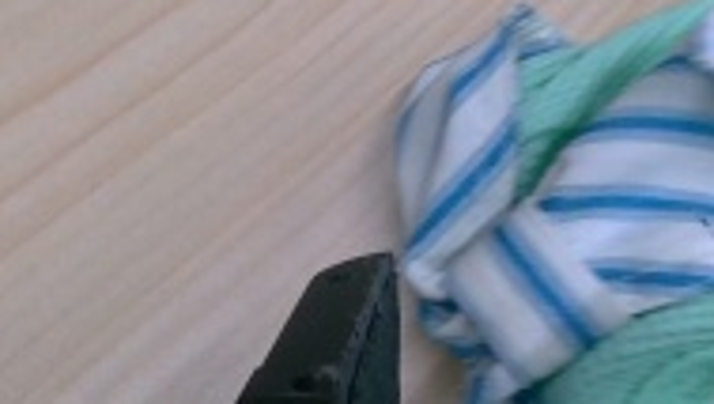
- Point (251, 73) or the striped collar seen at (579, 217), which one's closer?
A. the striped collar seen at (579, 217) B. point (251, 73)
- A. the striped collar seen at (579, 217)
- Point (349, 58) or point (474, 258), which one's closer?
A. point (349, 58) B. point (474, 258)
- B. point (474, 258)
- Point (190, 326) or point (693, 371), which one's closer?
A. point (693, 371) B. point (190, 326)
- A. point (693, 371)
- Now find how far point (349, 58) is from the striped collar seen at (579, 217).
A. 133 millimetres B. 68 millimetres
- B. 68 millimetres
